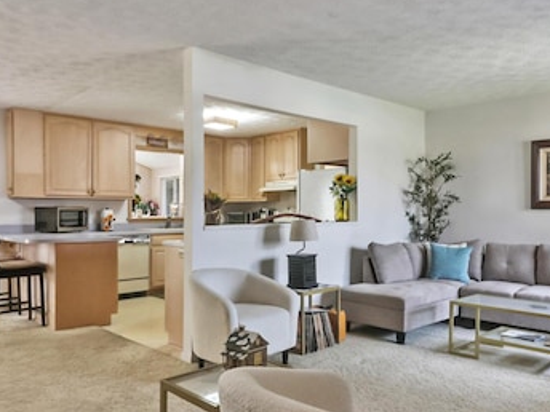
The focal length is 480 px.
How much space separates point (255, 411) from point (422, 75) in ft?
13.6

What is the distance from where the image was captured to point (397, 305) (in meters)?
4.14

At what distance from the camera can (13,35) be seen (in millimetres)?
3559

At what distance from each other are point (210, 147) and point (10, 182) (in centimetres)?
288

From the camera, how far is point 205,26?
3351 millimetres

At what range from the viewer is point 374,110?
5446 millimetres

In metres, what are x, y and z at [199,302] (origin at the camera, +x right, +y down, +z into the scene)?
(-0.52, 0.67, 3.30)

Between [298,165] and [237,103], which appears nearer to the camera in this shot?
[237,103]

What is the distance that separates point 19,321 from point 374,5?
15.4 feet

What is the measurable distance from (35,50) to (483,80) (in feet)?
13.2

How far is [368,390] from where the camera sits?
10.0ft

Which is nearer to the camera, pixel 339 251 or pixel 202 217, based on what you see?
pixel 202 217

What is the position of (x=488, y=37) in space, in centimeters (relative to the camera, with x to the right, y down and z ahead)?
(160, -126, 352)

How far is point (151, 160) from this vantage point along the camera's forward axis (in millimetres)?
8374

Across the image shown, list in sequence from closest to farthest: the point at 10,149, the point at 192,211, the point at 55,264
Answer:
1. the point at 192,211
2. the point at 55,264
3. the point at 10,149

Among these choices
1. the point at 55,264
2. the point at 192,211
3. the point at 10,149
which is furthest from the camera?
the point at 10,149

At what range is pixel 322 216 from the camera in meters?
5.53

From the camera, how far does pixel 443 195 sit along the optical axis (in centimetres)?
592

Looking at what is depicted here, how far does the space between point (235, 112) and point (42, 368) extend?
3.57 metres

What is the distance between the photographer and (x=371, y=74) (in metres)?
4.48

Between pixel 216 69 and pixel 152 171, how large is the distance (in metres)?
4.85

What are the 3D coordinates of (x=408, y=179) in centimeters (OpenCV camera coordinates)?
(167, -32, 588)
